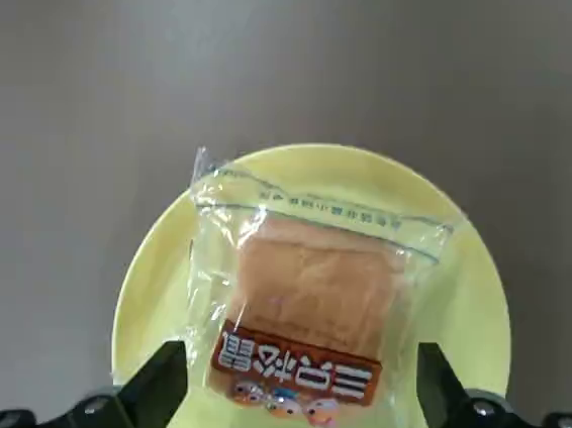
The yellow plate at (465, 276) is positioned to the gripper's right.
In the gripper's frame, the yellow plate at (465, 276)'s up/down displacement from the approach line is 17 mm up.
The fingertips would draw even with the yellow plate at (465, 276) after a forward move of 48 mm.
